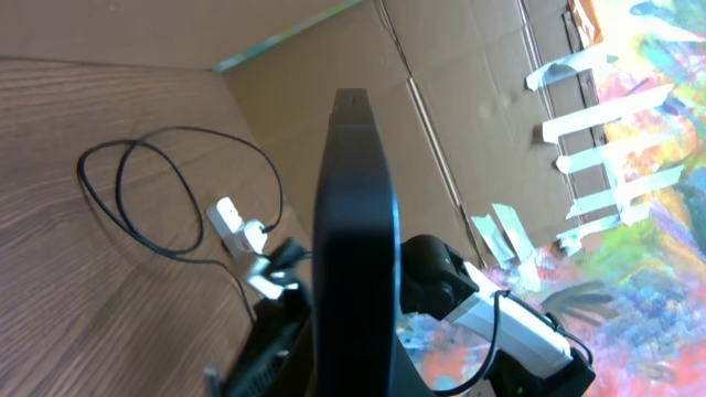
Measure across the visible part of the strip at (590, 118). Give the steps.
True size: about 32.8 cm
Opposite edges: (543, 134), (669, 93)
Apparent size = sqrt((669 - 543)^2 + (134 - 93)^2) = 133 px
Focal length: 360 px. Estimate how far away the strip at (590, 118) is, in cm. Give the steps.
Distance = focal length * true size / apparent size = 360 * 32.8 / 133 = 88.8 cm
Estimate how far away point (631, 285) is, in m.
1.106
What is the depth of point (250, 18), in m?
0.635
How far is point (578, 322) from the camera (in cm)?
115.4
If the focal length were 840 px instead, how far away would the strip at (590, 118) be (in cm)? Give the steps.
Distance = focal length * true size / apparent size = 840 * 32.8 / 133 = 207.2 cm
